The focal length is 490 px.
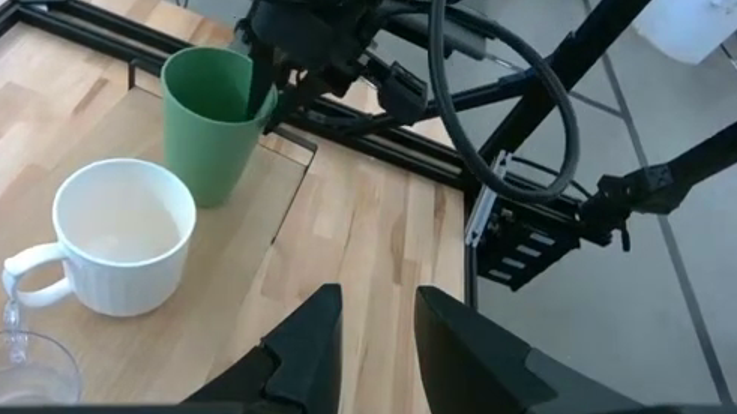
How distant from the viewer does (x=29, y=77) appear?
2.114 ft

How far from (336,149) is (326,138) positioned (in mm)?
24

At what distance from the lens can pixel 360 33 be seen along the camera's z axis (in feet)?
1.096

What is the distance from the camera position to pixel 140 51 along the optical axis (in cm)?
73.3

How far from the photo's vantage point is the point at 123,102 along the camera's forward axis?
687 mm

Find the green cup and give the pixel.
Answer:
[213,126]

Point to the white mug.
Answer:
(123, 239)

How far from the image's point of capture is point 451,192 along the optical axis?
2.720ft

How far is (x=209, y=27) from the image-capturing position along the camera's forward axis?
861mm

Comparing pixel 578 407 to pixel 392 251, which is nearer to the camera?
pixel 578 407

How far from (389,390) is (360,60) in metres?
0.396

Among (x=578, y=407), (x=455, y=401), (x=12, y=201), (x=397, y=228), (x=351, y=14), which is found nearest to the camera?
(x=578, y=407)

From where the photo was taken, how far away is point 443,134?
0.870m

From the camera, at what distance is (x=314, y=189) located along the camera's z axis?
2.350 feet

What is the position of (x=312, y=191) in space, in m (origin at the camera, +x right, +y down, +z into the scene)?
(-0.083, -0.023, 0.713)

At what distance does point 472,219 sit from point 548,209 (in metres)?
0.165

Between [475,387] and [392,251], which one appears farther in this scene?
[392,251]

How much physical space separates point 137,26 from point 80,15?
8.6 centimetres

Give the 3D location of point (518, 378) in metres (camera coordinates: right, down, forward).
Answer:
(0.020, 0.023, 0.066)
